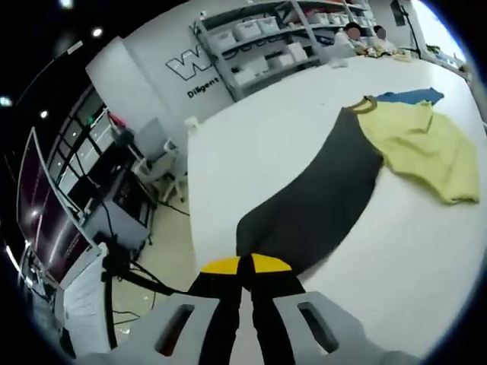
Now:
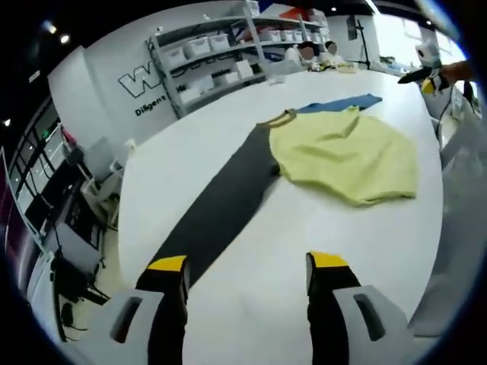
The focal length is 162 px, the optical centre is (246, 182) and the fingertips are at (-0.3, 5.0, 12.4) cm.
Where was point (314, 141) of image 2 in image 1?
[404, 133]
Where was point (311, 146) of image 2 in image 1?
[403, 138]
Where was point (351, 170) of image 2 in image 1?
[439, 168]
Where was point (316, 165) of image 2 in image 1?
[411, 158]
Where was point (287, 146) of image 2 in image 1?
[382, 135]
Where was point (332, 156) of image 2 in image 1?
[421, 150]
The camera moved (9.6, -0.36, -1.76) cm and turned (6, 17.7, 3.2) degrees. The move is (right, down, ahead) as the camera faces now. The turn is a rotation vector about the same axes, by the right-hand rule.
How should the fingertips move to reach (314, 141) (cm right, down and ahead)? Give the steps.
Match in image 1: (404, 133)
Lens distortion: too large to triangulate
Depth by eye ~ 30.8 cm
Right of the camera ~ 14.1 cm
Down from the camera ~ -8.5 cm
From the fingertips = (right, down, depth) - fingertips = (14.1, -8.5, 30.8) - (-0.3, 5.0, 12.4) = (14.4, -13.5, 18.4) cm
Would the fingertips close on that exact spot? no
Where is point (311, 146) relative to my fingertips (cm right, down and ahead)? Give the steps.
Match in image 1: (403, 138)
Lens distortion: too large to triangulate
Depth by eye ~ 29.3 cm
Right of the camera ~ 12.7 cm
Down from the camera ~ -7.0 cm
From the fingertips = (right, down, depth) - fingertips = (12.7, -7.0, 29.3) - (-0.3, 5.0, 12.4) = (13.0, -12.0, 16.9) cm
Would the fingertips close on that exact spot? no
